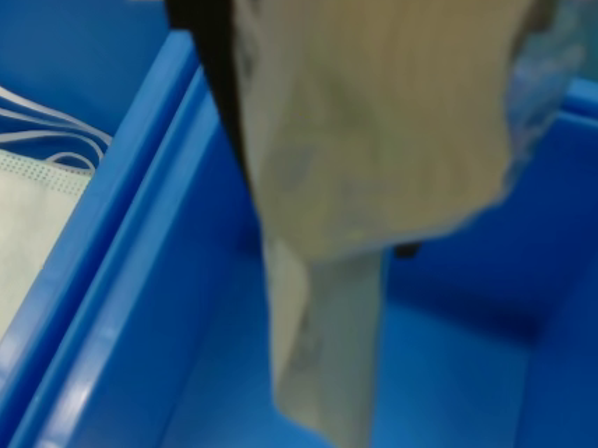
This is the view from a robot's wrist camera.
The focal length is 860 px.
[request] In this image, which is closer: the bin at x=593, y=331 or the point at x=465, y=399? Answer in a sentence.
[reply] Between the bin at x=593, y=331 and the point at x=465, y=399, the lens is nearest to the bin at x=593, y=331.
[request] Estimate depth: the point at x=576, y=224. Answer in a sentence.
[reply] Relative to the camera, the point at x=576, y=224 sits at a depth of 12.3 inches.
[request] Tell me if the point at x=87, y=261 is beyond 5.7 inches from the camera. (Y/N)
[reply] Y
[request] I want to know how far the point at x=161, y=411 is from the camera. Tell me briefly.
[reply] The point at x=161, y=411 sits 12.4 inches from the camera.
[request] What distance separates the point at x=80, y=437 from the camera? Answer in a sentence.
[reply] From the viewpoint of this photo, the point at x=80, y=437 is 8.5 inches away.
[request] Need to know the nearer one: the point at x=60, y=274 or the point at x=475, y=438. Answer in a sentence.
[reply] Looking at the point at x=60, y=274 and the point at x=475, y=438, the camera sits closer to the point at x=60, y=274.
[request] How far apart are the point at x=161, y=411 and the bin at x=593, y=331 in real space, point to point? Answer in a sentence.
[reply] The bin at x=593, y=331 lies at a distance from the point at x=161, y=411 of about 6.1 inches.
